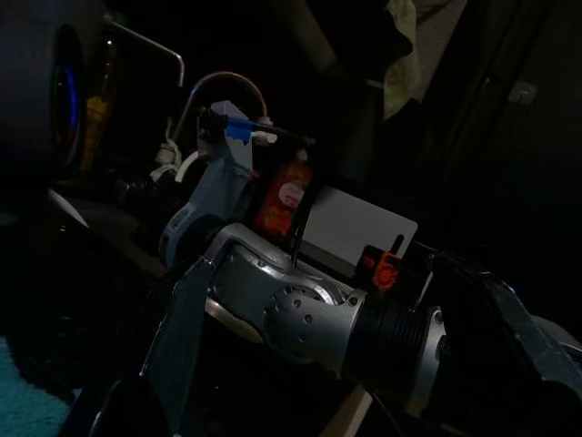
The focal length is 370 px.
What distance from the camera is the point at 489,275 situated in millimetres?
85

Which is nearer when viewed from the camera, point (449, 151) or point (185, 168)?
point (185, 168)

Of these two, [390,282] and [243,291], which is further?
[390,282]

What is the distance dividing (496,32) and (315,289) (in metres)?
0.98

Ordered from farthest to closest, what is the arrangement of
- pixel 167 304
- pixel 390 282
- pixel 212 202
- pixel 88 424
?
pixel 390 282
pixel 212 202
pixel 167 304
pixel 88 424

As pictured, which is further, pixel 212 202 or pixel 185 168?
pixel 185 168

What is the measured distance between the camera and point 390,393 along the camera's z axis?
23.0 cm

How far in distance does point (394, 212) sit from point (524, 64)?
1.571 ft

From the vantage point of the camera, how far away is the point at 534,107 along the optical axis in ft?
2.93

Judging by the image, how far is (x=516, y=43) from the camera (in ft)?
3.00

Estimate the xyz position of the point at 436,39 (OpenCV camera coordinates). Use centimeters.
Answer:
(35.1, -44.7, 93.3)

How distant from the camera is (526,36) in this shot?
906mm

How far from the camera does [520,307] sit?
7.6cm

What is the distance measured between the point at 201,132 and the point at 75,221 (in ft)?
0.69

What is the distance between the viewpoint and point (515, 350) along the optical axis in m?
0.07

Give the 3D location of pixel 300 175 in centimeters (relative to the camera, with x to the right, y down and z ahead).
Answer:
(0.7, -10.1, 92.5)

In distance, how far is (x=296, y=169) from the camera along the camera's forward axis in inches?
36.34

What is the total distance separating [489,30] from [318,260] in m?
0.73

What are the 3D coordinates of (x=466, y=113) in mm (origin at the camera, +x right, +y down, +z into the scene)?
(440, -266, 955)

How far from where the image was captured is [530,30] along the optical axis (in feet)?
2.96

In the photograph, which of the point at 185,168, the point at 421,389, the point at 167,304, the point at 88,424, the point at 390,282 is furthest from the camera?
the point at 390,282

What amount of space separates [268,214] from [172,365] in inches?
33.47
